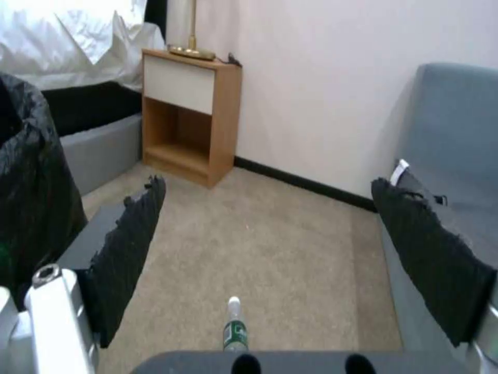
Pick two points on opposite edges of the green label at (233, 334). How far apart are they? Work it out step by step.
True size ~ 5.2 cm
Opposite edges: (223, 334), (246, 334)
Apparent size = 246 - 223 = 23 px
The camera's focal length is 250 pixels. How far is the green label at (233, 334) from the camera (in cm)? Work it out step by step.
Distance = focal length * true size / apparent size = 250 * 5.2 / 23 = 56.5 cm
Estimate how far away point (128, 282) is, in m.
0.088
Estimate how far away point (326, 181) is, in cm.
137.1
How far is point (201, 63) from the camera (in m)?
1.087
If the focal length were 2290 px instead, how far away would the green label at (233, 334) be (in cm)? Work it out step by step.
Distance = focal length * true size / apparent size = 2290 * 5.2 / 23 = 517.7 cm
